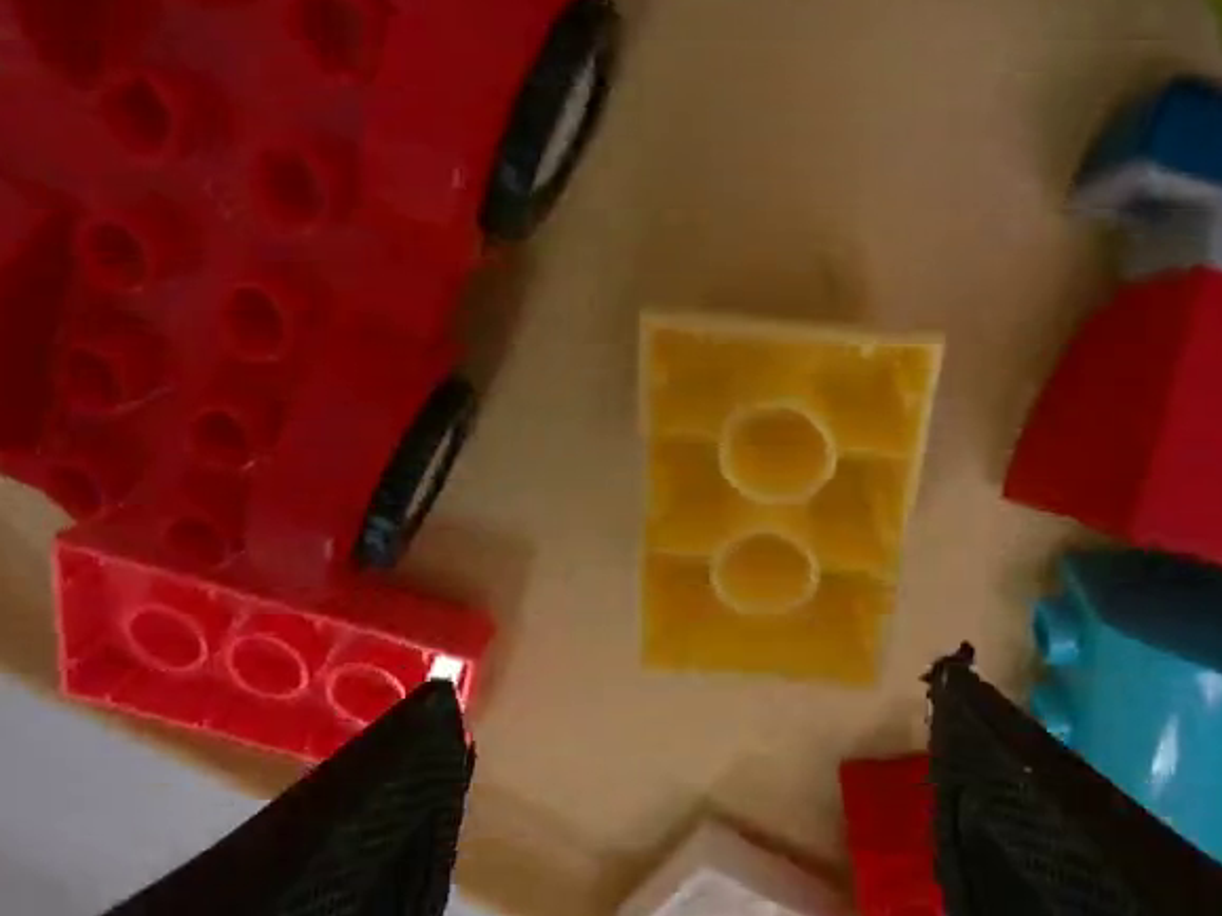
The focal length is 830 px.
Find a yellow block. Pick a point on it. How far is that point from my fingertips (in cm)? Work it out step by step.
Where the fingertips would meet: at (697, 718), depth ≈ 9.5 cm
Yellow block: at (786, 431), depth ≈ 9.7 cm
Ahead = object depth - fingertip depth = 9.7 - 9.5 = 0.2 cm
Right of the fingertips ≈ 1.0 cm
Down from the fingertips ≈ -3.3 cm
Total distance = √(ahead² + right² + down²) = √(0.2² + 1.0² + (-3.3)²) = 3.5 cm
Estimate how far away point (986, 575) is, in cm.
12.5
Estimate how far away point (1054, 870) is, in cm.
6.4
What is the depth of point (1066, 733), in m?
0.120
